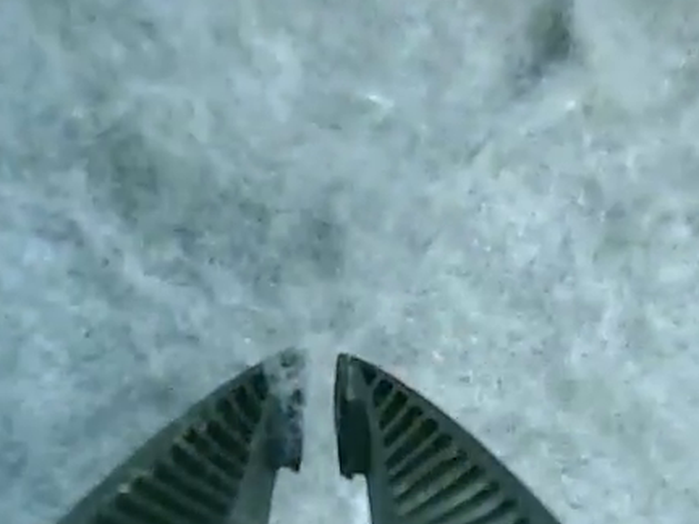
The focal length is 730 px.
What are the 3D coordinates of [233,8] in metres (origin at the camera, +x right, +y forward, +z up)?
(-0.021, 0.130, 0.045)

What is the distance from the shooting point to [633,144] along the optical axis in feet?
0.47

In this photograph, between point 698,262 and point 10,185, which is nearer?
point 10,185

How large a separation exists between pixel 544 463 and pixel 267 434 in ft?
0.20

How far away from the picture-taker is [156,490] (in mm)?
92

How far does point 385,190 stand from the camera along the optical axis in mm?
135

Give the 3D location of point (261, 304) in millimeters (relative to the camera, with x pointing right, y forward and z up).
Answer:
(-16, 130, -8)

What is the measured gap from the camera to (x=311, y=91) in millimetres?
133

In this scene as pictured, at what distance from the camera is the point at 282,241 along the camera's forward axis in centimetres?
13.1

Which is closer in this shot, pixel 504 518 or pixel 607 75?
pixel 504 518

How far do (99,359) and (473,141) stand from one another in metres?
0.08

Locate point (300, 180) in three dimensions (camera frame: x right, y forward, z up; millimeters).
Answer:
(-9, 132, 15)

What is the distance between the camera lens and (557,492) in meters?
0.14

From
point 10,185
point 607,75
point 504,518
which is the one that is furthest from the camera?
point 607,75

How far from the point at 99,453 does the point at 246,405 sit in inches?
1.23

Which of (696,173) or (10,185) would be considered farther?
(696,173)

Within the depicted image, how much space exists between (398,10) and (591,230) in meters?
0.06

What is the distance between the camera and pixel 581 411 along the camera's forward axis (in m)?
0.14

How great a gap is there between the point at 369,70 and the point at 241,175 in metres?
0.03

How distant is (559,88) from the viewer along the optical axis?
14.2 cm

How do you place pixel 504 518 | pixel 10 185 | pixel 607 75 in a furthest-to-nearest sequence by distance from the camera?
pixel 607 75 → pixel 10 185 → pixel 504 518

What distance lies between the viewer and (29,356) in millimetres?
123

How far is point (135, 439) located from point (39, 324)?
0.081 ft
